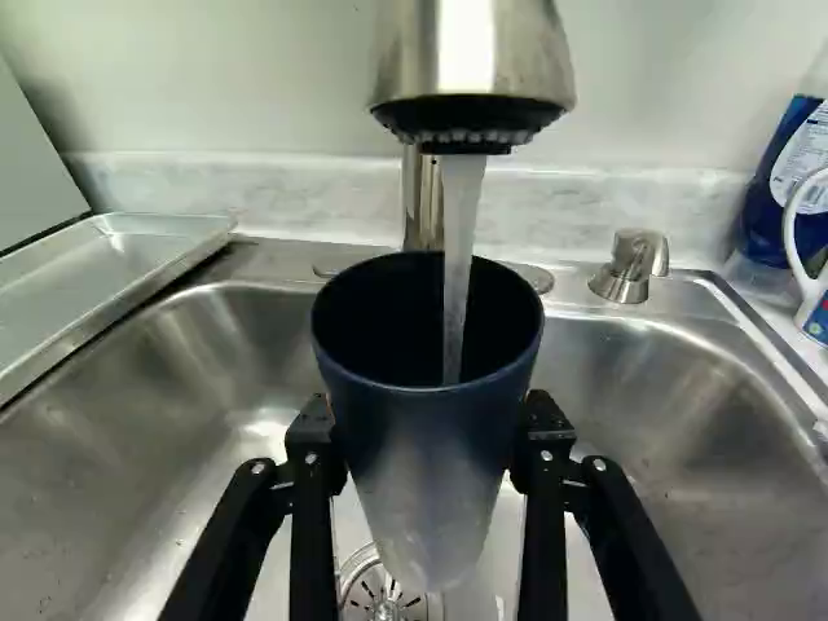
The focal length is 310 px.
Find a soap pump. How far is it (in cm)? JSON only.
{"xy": [630, 267], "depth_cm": 28.1}
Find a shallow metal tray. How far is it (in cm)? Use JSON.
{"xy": [123, 267], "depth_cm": 37.5}
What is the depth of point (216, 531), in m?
0.096
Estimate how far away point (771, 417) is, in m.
0.217
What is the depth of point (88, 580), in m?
0.251
